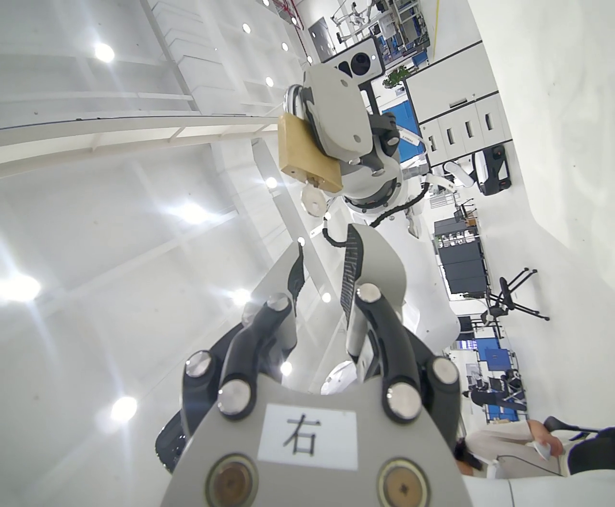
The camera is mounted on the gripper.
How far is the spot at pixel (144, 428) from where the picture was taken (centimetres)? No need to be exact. 237
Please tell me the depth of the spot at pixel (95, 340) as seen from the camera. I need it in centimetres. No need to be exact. 226
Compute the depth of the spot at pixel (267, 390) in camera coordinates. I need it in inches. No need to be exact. 3
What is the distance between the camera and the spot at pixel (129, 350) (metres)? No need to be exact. 2.47
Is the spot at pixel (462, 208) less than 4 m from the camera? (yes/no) no
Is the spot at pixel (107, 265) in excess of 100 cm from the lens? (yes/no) yes
